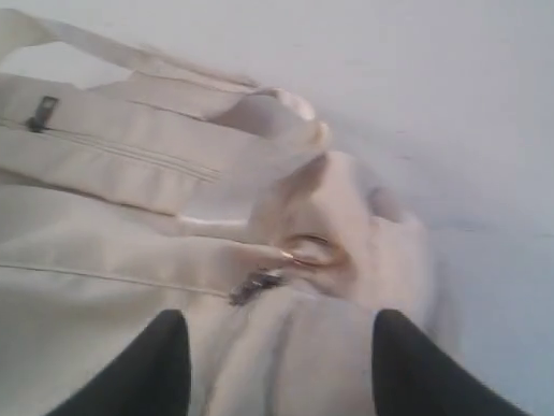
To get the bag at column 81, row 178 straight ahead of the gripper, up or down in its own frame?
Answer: Shift down.
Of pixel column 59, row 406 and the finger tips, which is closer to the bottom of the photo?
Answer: Pixel column 59, row 406 is closer to the bottom edge than the finger tips.
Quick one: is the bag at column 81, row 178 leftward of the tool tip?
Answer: yes
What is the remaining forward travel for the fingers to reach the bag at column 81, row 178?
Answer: The bag at column 81, row 178 is 22.6 cm ahead.
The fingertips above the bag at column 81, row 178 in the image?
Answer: No.
